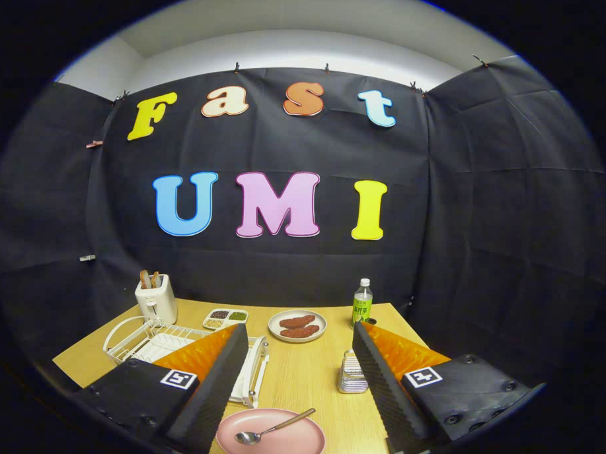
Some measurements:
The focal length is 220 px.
- Say the depth of the light wooden table near (299, 379). Measure in centimetres.
- Approx. 40.8 centimeters
- Say the depth of point (273, 356). Measure in centimetres.
- Approx. 51.0 centimeters
- Say the depth of point (459, 157). Measure in centimetres.
- Approx. 79.5 centimeters
- Say the depth of point (430, 314). Measure in centimetres.
- Approx. 88.7 centimeters
